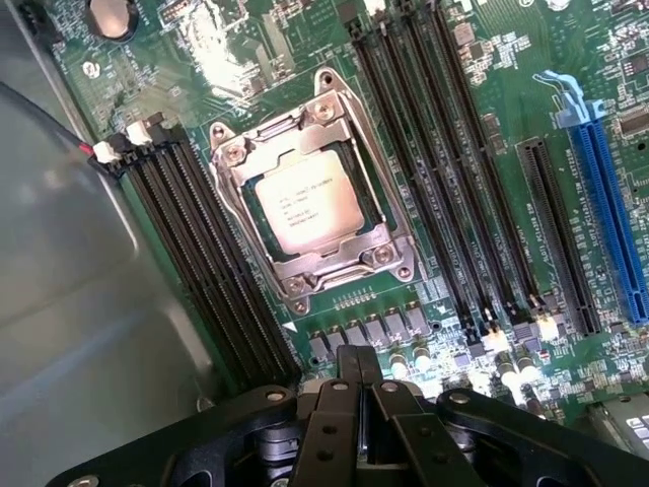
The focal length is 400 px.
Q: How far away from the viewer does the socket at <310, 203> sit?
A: 18.1 cm
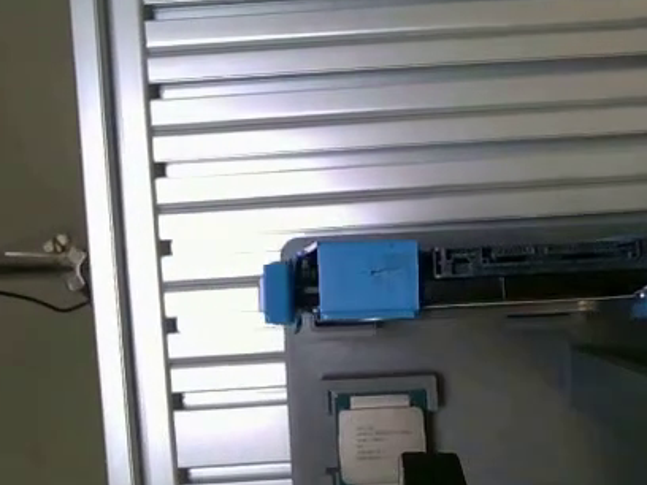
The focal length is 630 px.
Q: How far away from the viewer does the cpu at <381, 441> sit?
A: 29.6 cm
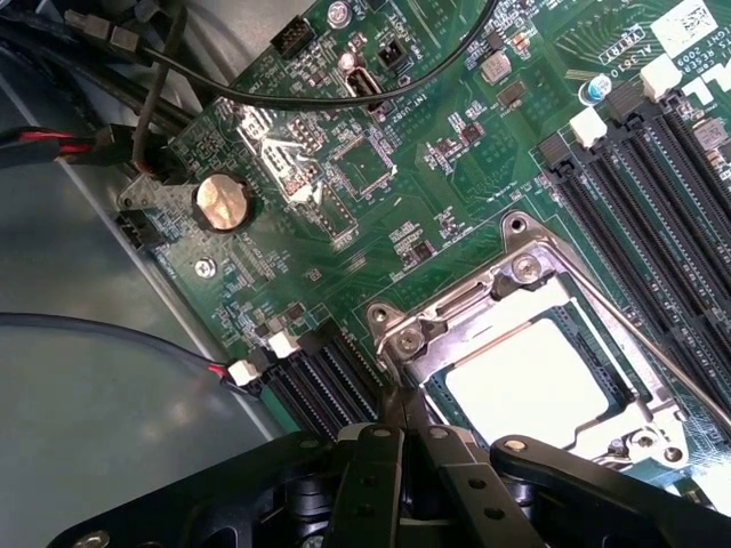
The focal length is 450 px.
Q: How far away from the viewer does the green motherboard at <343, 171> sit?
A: 15.4 cm
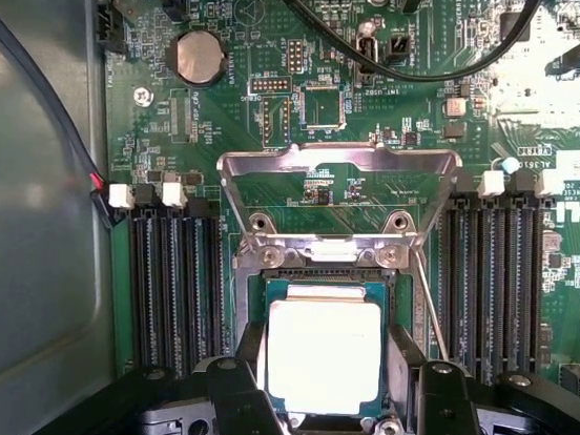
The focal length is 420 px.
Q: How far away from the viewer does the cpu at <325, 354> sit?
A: 14.2 cm
